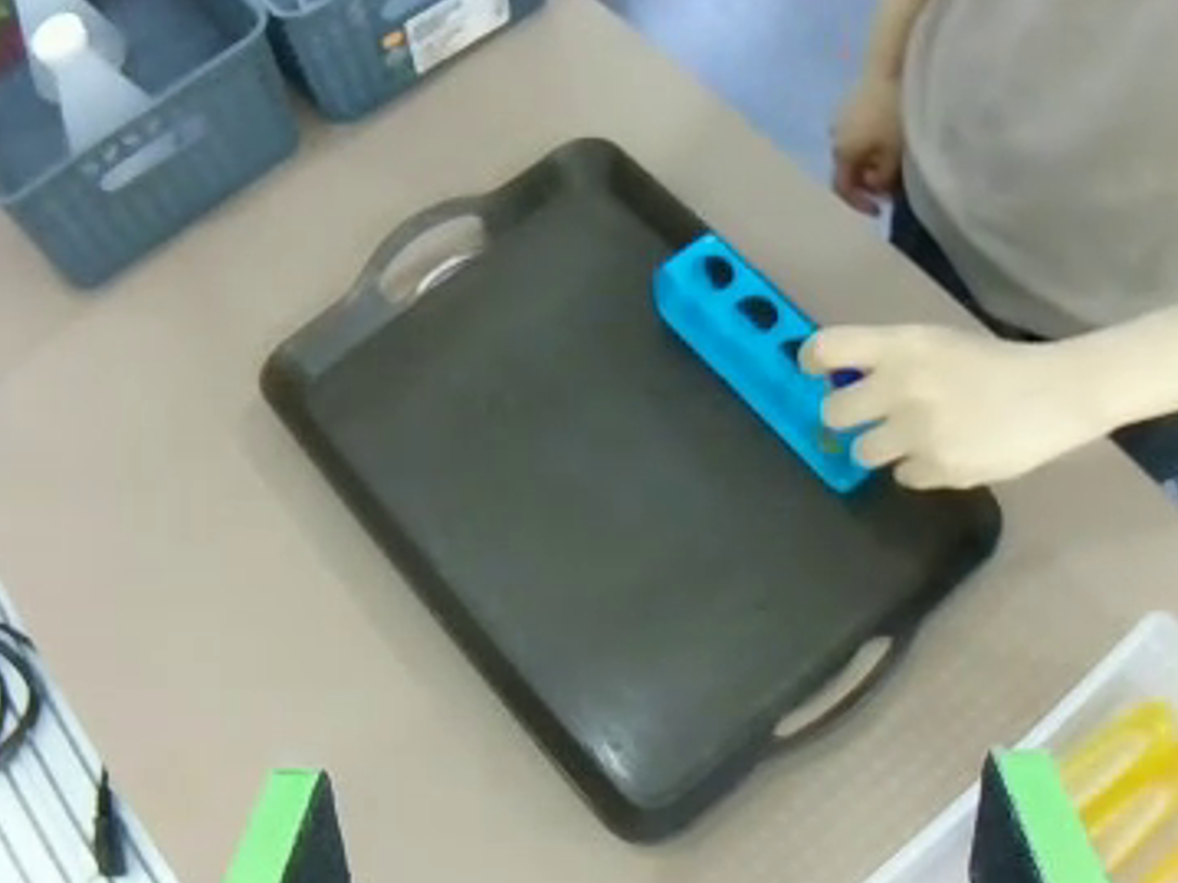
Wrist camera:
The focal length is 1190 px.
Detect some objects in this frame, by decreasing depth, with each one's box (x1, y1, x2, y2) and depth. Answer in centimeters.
1. white plastic bottle: [30, 13, 151, 151]; 75.6 cm
2. dark brown serving tray: [263, 141, 1001, 840]; 67.5 cm

